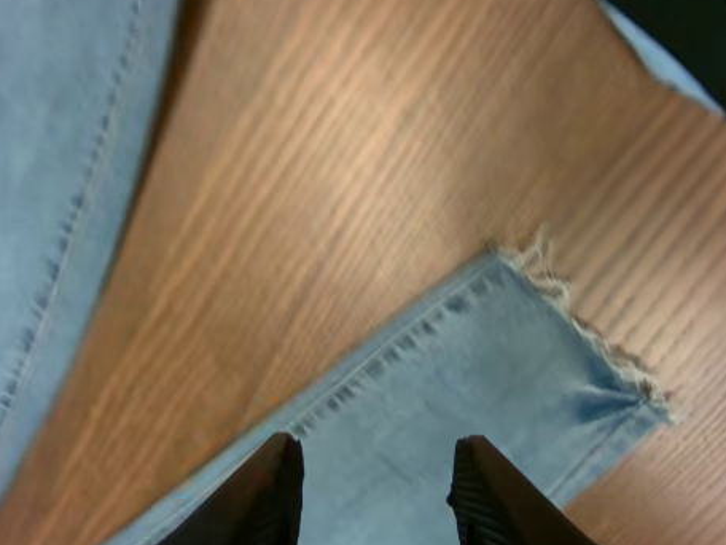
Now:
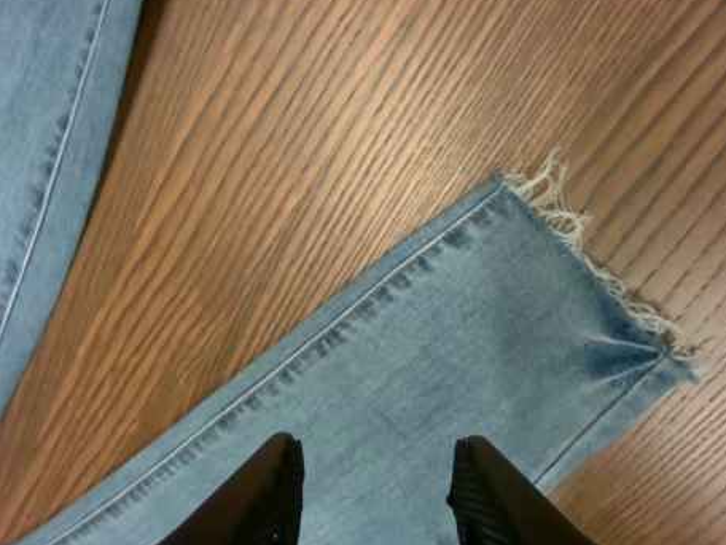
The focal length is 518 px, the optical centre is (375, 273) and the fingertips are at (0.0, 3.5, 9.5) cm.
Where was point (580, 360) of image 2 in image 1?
[569, 407]
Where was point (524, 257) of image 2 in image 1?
[518, 319]
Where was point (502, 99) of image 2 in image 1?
[494, 181]
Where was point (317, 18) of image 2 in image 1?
[322, 108]
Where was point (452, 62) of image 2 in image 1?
[448, 149]
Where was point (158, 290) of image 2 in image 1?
[172, 354]
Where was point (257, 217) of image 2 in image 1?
[269, 285]
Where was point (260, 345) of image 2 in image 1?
[272, 403]
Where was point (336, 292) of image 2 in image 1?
[345, 353]
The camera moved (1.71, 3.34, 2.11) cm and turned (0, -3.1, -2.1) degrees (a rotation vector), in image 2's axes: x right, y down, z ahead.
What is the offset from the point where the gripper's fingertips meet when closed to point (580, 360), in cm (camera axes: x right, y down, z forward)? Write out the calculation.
Match in image 1: (569, 407)
Lens distortion: small
Corrected for the turn = (569, 407) rotated by (0, 3.1, 2.1) degrees = (596, 418)
Disparity in y = 418 - 360 = 58 px
Pixels from centre = 418 - 273 = 145 px
Depth = (focal length × move down - pixels from centre × move ahead) / disparity = (518 × 3.34 - 145 × 2.11) / 58 = (1730.12 - 305.95) / 58 = 1424.17 / 58 = 24.6 cm
Right of the camera = (x - centre x) × depth / focal length = (580 - 375) × 24.6 / 518 = 9.7 cm
Down from the camera = (y - centre y) × depth / focal length = (360 - 273) × 24.6 / 518 = 4.1 cm
Offset = (right, down, depth) - fingertips = (9.7, 4.1, 24.6) - (0.0, 3.5, 9.5) = (9.7, 0.6, 15.1) cm
Would closing now pinch that exact spot? no
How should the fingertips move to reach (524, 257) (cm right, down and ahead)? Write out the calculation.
Match in image 1: (518, 319)
Lens distortion: small
Corrected for the turn = (518, 319) rotated by (0, 3.1, 2.1) degrees = (547, 326)
Disparity in y = 326 - 257 = 69 px
Pixels from centre = 326 - 273 = 53 px
Depth = (focal length × move down - pixels from centre × move ahead) / disparity = (518 × 3.34 - 53 × 2.11) / 69 = (1730.12 - 111.83) / 69 = 1618.29 / 69 = 23.5 cm
Right of the camera = (x - centre x) × depth / focal length = (524 - 375) × 23.5 / 518 = 6.8 cm
Down from the camera = (y - centre y) × depth / focal length = (257 - 273) × 23.5 / 518 = -0.7 cm
Offset = (right, down, depth) - fingertips = (6.8, -0.7, 23.5) - (0.0, 3.5, 9.5) = (6.8, -4.2, 14.0) cm
Would closing now pinch that exact spot? no
